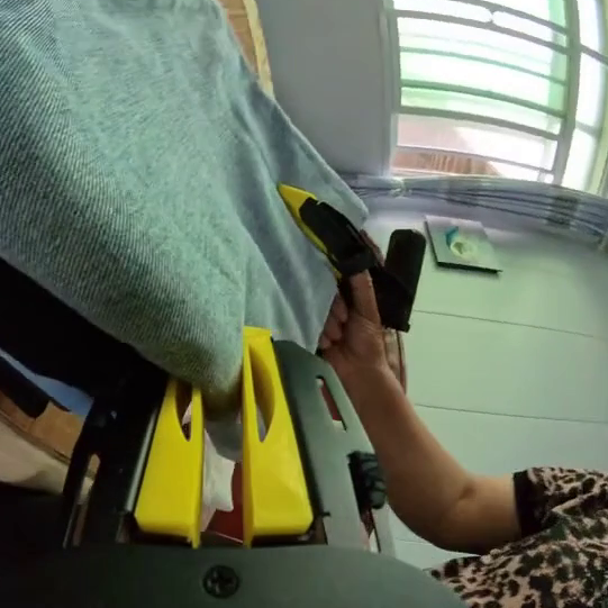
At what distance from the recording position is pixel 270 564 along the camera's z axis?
45mm

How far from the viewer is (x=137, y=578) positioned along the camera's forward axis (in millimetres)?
36

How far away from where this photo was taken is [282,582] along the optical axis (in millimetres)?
42

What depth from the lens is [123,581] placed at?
3.4 centimetres

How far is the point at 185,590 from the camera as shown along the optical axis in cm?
3.7

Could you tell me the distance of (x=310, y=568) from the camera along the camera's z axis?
0.046 meters
